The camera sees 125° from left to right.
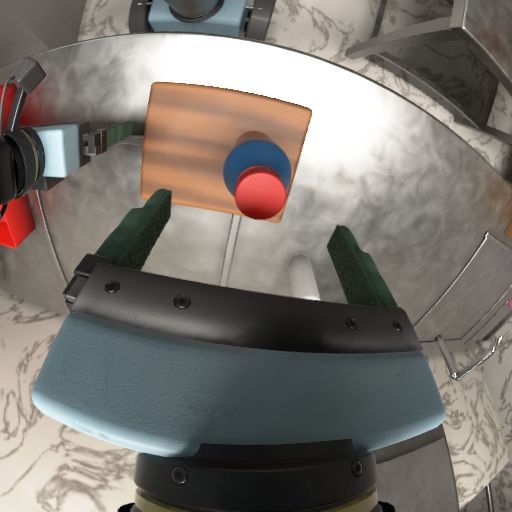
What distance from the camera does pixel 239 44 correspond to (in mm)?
241

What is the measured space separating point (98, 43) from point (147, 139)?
216 mm

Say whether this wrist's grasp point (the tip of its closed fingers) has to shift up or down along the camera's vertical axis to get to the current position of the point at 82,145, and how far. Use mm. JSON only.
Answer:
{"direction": "up", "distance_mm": 87}

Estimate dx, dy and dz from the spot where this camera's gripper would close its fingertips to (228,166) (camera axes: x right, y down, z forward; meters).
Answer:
(-0.021, -0.048, 0.027)

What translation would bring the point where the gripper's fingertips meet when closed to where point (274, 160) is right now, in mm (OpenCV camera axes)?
(15, -48, 16)

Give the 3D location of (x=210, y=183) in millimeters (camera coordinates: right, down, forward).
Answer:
(-71, -114, 351)

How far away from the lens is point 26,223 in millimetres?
374

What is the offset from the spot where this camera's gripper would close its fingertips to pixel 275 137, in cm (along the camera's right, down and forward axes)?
(3.0, -15.0, 16.3)

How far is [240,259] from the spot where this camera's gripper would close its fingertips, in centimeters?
34.2

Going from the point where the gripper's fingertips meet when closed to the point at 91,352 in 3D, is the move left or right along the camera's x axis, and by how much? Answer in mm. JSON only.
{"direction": "left", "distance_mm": 35}

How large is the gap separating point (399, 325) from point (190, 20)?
95.7 cm

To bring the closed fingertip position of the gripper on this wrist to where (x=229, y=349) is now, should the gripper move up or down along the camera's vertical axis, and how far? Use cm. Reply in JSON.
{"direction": "down", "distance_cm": 4.6}

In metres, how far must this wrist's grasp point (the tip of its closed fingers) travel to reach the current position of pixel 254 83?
0.27

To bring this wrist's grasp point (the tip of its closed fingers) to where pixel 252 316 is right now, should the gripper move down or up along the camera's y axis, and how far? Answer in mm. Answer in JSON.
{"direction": "down", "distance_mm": 40}

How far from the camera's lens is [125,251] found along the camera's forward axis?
0.09 meters

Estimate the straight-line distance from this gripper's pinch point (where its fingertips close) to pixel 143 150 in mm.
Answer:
279

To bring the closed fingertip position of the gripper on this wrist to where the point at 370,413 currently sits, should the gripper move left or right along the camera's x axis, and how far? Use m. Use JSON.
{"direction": "right", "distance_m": 0.028}

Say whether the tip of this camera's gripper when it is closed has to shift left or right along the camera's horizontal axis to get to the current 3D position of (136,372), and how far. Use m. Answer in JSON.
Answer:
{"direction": "left", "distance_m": 0.024}

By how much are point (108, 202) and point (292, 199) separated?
1.185 ft

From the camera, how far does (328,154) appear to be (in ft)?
1.15
